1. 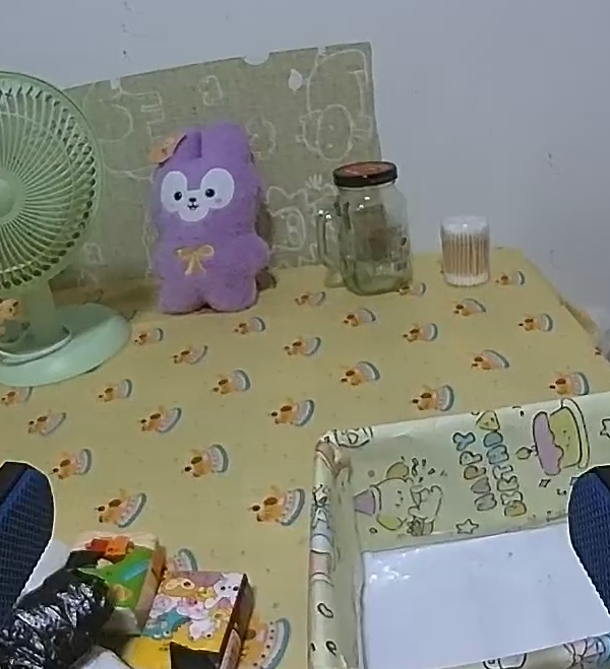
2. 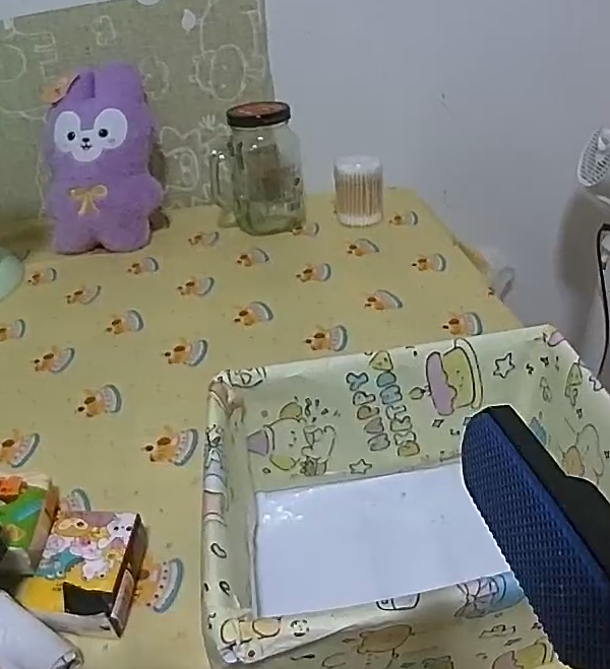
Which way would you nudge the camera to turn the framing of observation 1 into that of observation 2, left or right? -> right
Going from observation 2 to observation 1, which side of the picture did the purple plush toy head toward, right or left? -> right
